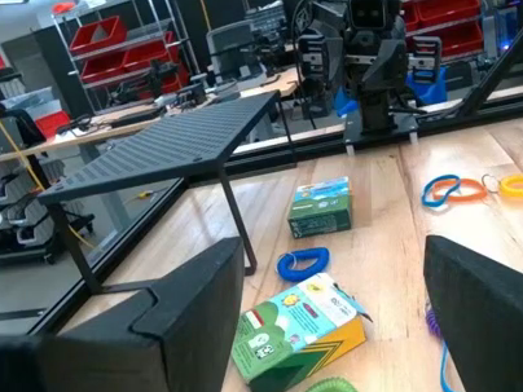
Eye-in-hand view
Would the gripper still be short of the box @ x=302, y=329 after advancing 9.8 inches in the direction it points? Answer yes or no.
No
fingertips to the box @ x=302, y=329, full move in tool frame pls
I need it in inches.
Left: 0.3 inches; down: 6.1 inches; forward: 6.5 inches
